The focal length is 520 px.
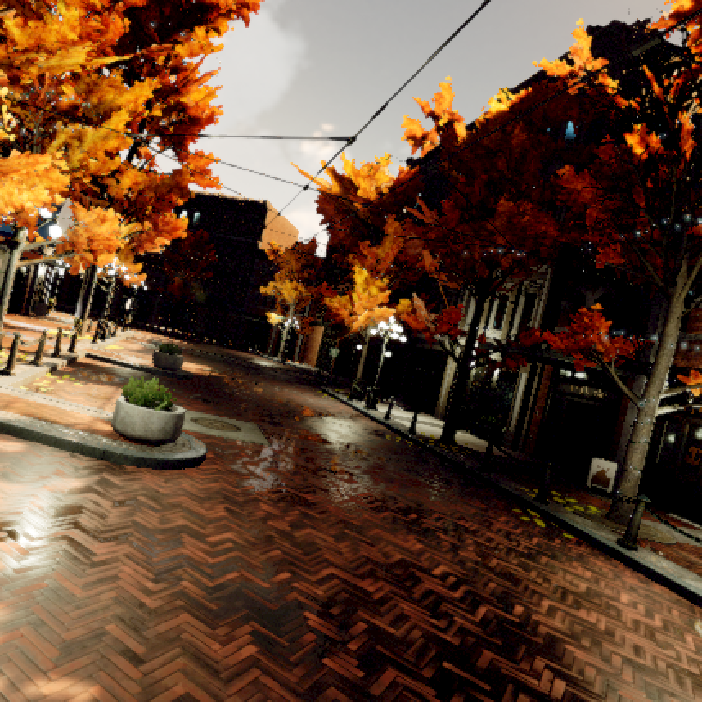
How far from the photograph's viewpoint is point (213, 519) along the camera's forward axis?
5.68m

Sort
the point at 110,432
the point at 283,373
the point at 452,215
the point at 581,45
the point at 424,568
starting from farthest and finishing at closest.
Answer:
1. the point at 283,373
2. the point at 452,215
3. the point at 581,45
4. the point at 110,432
5. the point at 424,568

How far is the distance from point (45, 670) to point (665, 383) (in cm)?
1118

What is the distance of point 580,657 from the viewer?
4.96 meters

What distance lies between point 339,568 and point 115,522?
228 cm

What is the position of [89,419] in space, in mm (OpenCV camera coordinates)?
(-4238, 1109, 7978)

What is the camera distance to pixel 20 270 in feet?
80.7

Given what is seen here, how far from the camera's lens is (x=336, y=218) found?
2323cm

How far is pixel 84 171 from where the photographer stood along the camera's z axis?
481 inches

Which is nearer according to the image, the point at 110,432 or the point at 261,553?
the point at 261,553

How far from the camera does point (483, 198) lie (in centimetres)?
1522

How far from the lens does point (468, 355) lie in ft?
51.4

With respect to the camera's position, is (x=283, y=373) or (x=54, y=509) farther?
(x=283, y=373)

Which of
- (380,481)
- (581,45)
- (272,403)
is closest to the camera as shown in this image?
(380,481)

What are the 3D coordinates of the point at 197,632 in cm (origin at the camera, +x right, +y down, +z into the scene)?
(-109, 197, 358)

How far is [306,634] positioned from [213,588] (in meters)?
0.85

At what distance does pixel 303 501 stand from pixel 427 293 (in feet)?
68.5

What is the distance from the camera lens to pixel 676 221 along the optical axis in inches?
422

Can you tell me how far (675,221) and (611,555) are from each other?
19.7 feet

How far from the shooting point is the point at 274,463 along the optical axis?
8832 millimetres

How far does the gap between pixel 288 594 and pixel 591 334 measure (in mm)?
7996

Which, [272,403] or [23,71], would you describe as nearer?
[23,71]

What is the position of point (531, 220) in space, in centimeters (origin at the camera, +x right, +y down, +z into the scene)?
(376, -282, 1178)
